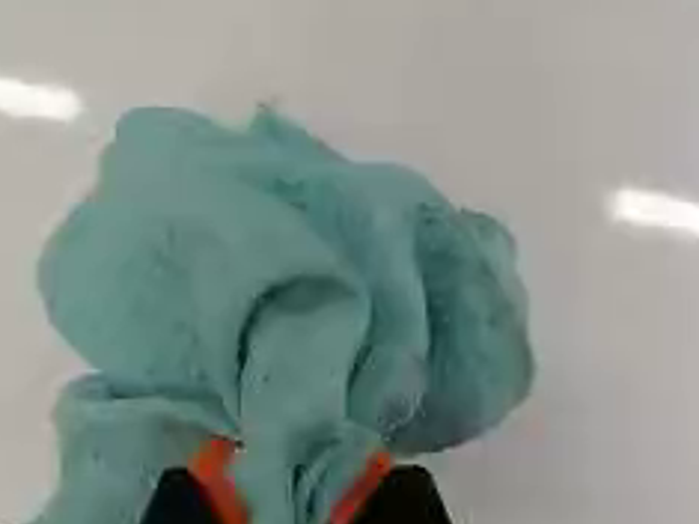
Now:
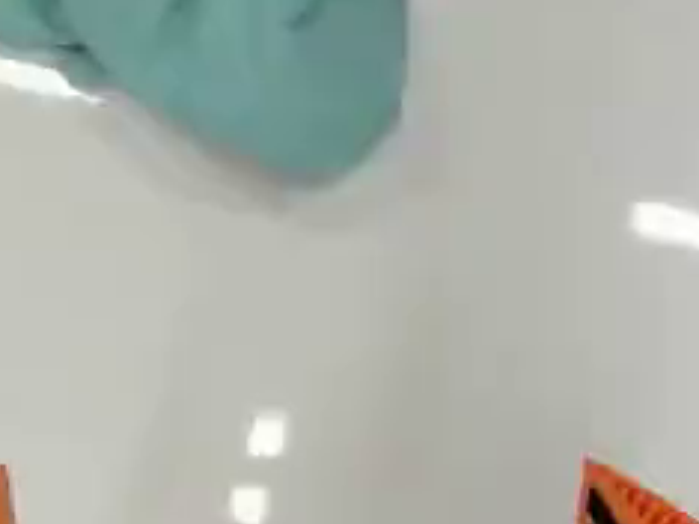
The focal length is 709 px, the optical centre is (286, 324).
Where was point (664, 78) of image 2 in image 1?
[582, 93]
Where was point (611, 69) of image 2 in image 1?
[529, 87]
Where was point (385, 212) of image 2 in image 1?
hidden
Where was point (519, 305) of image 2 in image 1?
hidden
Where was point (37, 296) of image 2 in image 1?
out of view
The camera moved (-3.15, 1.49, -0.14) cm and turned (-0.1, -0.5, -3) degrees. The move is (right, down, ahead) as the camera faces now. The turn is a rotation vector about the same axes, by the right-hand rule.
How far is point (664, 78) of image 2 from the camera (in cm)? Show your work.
Match in image 1: (582, 93)
Lens distortion: small
Without the rotation = (582, 93) rotated by (0.1, 0.5, 3) degrees = (601, 107)
Parallax in x = 601 - 664 = -63 px
Pixels from centre = 601 - 286 = 315 px
Depth = (focal length × move right - pixels from centre × move ahead) / parallax = (709 × (-3.15) - 315 × (-0.14)) / (-63) = (-2233.35 - (-44.1)) / (-63) = -2189.25 / (-63) = 34.8 cm
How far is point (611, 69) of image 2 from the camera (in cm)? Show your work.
Match in image 1: (529, 87)
Lens distortion: small
Without the rotation = (529, 87) rotated by (0.1, 0.5, 3) degrees = (548, 98)
Parallax in x = 548 - 611 = -63 px
Pixels from centre = 548 - 286 = 262 px
Depth = (focal length × move right - pixels from centre × move ahead) / parallax = (709 × (-3.15) - 262 × (-0.14)) / (-63) = (-2233.35 - (-36.68)) / (-63) = -2196.67 / (-63) = 34.9 cm
